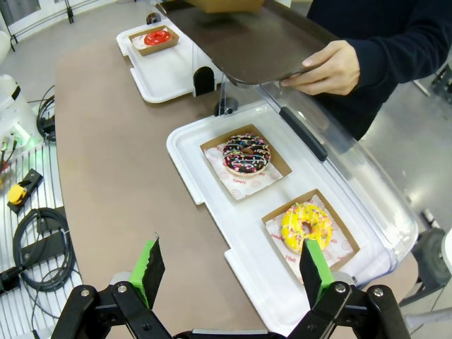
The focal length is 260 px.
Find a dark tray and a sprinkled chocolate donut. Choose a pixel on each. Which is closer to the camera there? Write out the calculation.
Dark tray: pixel (259, 47), depth ≈ 40.5 cm
Sprinkled chocolate donut: pixel (245, 151), depth ≈ 49.3 cm
Comparison: 40.5 < 49.3
Closer to the camera: dark tray
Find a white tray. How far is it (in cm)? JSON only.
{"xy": [277, 294], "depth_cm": 38.5}
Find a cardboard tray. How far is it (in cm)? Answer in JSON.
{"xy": [171, 42], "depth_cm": 73.2}
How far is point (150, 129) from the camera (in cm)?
56.7
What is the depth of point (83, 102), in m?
0.615
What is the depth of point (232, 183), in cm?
48.8
